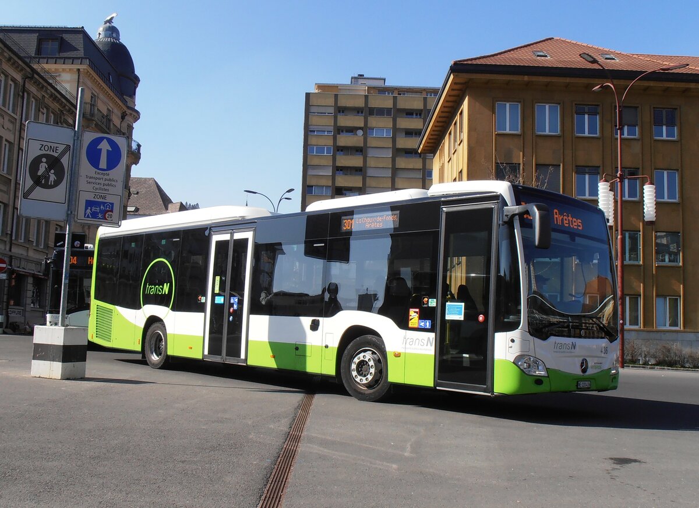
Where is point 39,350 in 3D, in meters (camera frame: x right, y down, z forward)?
(-5.12, 1.60, 11.66)

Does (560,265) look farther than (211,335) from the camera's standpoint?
No

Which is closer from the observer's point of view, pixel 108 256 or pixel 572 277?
pixel 572 277

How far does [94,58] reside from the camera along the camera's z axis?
56188 millimetres

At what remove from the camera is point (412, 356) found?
9.80 metres

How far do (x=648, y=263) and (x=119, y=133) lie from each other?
45.0m

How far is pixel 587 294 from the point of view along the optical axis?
955cm

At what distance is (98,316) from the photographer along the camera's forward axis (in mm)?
17156

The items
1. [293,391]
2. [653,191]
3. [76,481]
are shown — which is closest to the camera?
[76,481]

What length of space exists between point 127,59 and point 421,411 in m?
65.2

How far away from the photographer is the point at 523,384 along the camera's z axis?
866cm

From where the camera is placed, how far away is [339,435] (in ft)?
25.1

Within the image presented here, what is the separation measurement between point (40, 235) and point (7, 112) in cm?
828

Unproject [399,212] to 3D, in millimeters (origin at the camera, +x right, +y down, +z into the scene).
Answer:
(750, -611, 10508)

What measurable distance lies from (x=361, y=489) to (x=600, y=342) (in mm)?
5229

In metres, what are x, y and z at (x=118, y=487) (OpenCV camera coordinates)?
(-1.72, 1.74, 5.26)

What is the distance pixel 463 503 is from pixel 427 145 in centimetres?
4535

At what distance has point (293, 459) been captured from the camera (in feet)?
21.0

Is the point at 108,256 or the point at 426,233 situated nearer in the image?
the point at 426,233

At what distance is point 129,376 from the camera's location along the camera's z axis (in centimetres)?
1284

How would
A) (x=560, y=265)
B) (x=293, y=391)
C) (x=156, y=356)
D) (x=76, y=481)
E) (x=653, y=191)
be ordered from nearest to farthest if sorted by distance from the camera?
1. (x=76, y=481)
2. (x=560, y=265)
3. (x=293, y=391)
4. (x=156, y=356)
5. (x=653, y=191)

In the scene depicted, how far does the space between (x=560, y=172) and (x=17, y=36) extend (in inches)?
1651

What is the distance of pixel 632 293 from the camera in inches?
1407
